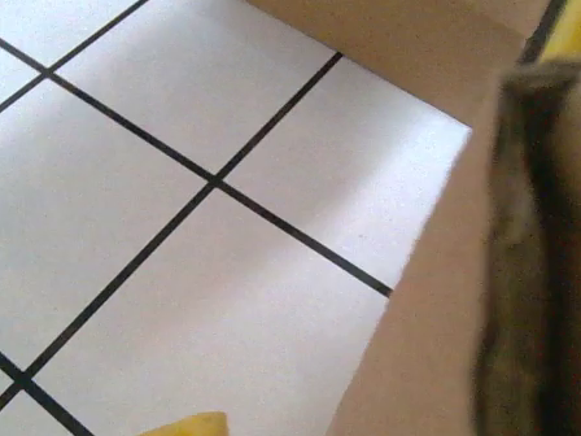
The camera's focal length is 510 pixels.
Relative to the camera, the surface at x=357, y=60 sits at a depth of 244 mm.
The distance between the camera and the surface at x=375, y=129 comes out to 224 mm.
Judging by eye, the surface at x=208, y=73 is 238 mm from the camera.
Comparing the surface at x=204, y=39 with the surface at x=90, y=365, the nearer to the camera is the surface at x=90, y=365.
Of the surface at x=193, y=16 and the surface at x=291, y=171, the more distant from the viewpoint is the surface at x=193, y=16.
